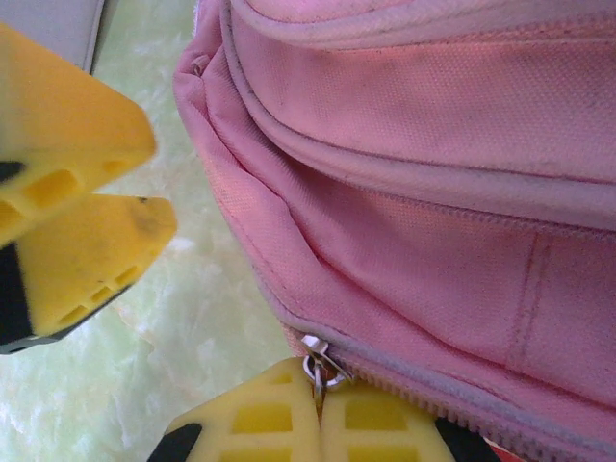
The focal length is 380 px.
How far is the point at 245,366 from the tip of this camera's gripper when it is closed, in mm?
97

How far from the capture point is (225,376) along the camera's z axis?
186 millimetres

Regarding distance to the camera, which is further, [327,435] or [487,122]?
[487,122]

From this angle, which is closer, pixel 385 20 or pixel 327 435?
pixel 327 435

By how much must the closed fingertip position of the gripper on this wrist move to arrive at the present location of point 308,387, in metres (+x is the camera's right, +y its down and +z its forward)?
(-0.002, -0.005, -0.017)

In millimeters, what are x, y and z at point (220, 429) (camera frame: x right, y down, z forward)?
(-15, 33, 62)

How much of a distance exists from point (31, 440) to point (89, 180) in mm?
292

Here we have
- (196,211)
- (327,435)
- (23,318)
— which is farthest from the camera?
(196,211)

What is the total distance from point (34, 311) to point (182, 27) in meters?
0.189

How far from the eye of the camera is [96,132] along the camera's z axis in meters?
0.082

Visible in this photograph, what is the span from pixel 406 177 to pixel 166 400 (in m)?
0.186

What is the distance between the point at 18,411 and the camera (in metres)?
0.285

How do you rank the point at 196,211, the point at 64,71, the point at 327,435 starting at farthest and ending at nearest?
the point at 196,211 → the point at 64,71 → the point at 327,435

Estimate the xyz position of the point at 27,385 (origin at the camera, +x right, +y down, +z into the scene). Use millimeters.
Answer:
(-216, 117, 283)

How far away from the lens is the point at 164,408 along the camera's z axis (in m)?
0.205

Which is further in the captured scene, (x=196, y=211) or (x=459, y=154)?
(x=196, y=211)

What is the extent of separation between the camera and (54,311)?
0.430ft

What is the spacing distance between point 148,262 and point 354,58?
10.7cm

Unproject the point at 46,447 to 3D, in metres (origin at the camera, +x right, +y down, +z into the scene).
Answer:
(-0.185, 0.151, 0.260)

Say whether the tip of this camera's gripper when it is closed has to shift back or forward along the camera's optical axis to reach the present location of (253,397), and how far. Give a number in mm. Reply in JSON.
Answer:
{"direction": "back", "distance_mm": 21}

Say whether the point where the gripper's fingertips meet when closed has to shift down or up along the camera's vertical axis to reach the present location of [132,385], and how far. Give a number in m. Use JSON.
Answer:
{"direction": "down", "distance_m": 0.055}

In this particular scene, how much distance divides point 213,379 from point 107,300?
0.069 meters

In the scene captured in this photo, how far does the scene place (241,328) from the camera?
7.26 inches

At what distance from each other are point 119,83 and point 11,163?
23.3 cm

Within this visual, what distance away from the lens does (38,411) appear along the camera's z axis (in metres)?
0.271

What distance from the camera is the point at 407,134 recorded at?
96 millimetres

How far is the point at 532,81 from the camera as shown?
7.7cm
